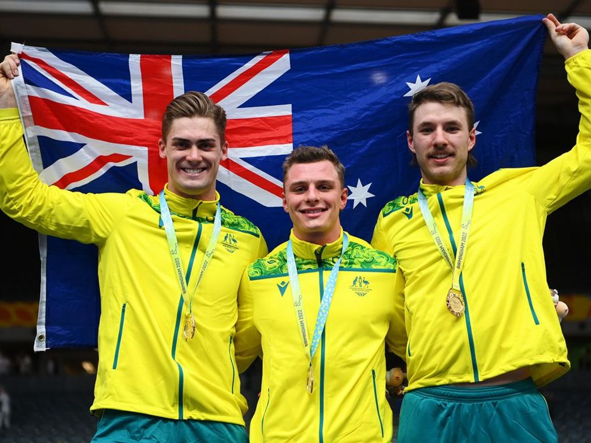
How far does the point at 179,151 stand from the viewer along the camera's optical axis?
135 inches

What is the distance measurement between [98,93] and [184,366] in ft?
5.84

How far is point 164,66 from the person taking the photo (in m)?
4.27

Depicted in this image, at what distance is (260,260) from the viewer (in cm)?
342

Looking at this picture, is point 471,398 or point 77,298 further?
point 77,298

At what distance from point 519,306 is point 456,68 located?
1622 millimetres

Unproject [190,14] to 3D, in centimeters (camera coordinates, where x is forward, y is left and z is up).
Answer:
(1051, 148, 294)

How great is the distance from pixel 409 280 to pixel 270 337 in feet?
2.15

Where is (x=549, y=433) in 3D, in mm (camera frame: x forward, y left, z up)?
(2974, -1024, -854)

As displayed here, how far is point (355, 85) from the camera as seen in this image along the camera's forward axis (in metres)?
4.29

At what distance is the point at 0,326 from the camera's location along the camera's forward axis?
1781 cm

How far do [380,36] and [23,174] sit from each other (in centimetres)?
869

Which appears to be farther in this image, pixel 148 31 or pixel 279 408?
pixel 148 31

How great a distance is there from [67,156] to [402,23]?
301 inches

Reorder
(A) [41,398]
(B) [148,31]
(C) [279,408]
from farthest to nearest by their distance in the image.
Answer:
(A) [41,398] → (B) [148,31] → (C) [279,408]

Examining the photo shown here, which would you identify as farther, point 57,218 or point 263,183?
point 263,183

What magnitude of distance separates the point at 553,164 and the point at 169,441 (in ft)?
6.86

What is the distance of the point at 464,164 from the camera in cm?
344

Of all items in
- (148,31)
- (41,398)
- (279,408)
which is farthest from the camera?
(41,398)

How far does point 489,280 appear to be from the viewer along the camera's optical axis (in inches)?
123

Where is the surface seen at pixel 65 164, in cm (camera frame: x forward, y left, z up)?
(403, 125, 31)

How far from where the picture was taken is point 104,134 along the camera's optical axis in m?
4.12

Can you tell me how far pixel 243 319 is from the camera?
342 cm
